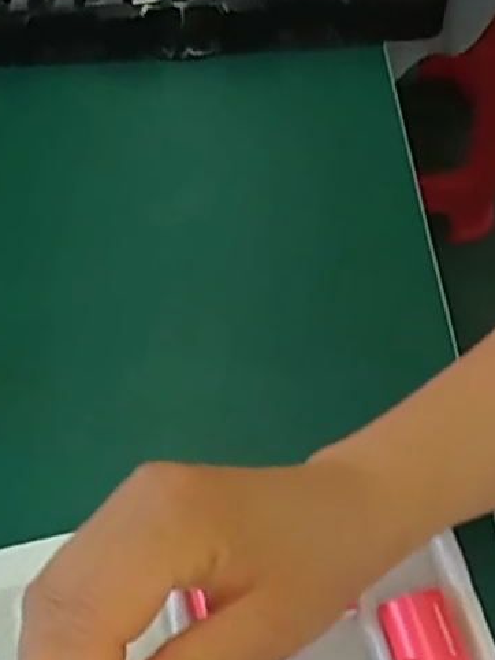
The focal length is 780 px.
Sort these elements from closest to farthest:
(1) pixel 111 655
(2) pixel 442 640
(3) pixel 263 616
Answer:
(1) pixel 111 655
(3) pixel 263 616
(2) pixel 442 640

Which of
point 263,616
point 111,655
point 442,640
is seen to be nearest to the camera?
point 111,655

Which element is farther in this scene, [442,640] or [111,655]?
[442,640]

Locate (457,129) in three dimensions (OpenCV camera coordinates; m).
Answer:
(0.355, -0.338, 1.352)

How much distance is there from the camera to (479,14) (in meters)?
1.087

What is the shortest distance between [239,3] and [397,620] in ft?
1.362

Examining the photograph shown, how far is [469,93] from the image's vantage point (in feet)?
4.196

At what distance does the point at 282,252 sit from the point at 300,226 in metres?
0.025

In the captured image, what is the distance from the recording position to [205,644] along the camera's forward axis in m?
0.221

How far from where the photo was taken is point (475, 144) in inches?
54.81

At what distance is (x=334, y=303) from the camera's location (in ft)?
1.869

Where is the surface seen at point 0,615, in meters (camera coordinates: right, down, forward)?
(-0.118, 0.136, 0.360)

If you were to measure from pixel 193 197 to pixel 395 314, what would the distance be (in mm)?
166

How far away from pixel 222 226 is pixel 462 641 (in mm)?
319

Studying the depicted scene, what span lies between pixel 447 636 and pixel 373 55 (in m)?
0.398

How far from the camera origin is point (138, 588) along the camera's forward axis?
0.685ft

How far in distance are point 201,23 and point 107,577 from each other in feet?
1.459

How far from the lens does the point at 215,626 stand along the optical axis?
0.735 feet

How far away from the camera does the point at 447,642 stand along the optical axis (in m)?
0.342

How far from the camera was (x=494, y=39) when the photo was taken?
3.802ft

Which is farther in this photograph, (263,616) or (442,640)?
(442,640)

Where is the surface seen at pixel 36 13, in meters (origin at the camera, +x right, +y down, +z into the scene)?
(-0.151, -0.224, 0.559)
